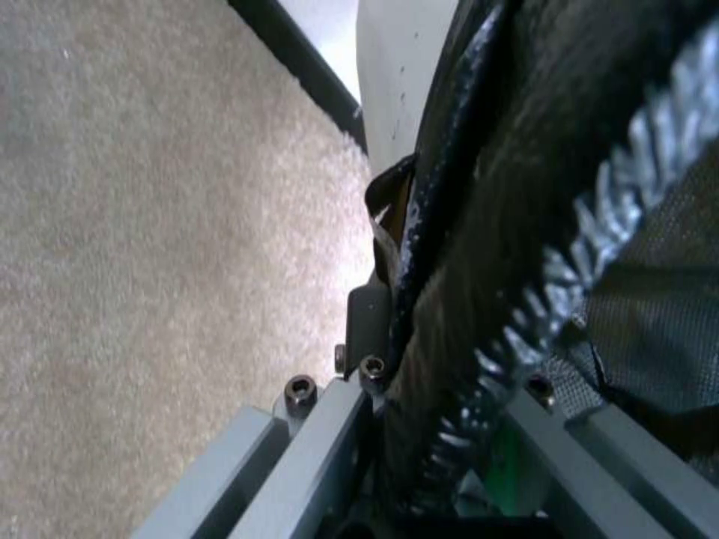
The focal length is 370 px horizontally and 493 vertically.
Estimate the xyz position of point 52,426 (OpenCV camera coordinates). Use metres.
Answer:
(-0.257, 0.096, 0.303)

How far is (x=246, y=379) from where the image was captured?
0.43 meters

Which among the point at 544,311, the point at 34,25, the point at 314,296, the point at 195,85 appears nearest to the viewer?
the point at 544,311

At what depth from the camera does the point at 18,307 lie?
29.2 cm

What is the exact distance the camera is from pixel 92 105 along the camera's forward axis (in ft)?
1.10

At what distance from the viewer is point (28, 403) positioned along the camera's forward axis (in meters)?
0.29

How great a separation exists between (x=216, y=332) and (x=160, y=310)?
0.06 metres

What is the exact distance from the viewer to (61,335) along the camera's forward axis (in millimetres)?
310

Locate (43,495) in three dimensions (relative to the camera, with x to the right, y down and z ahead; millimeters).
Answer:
(-258, 137, 297)

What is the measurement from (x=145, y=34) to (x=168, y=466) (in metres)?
0.33

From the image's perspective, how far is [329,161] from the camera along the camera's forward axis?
0.55 meters

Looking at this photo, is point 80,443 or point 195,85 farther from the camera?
point 195,85

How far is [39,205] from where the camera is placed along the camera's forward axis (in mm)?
304

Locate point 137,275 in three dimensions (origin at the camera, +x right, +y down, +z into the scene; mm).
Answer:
(-216, 2, 355)

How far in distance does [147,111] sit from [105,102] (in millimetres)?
36

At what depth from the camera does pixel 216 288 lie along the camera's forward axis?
0.41 m

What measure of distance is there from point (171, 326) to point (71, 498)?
13.3 centimetres

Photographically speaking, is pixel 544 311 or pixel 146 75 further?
pixel 146 75

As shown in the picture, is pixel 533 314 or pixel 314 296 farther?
pixel 314 296

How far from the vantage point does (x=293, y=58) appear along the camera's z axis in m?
0.49

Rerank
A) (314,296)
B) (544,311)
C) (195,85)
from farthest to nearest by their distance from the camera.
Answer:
1. (314,296)
2. (195,85)
3. (544,311)

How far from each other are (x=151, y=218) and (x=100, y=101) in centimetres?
9.1
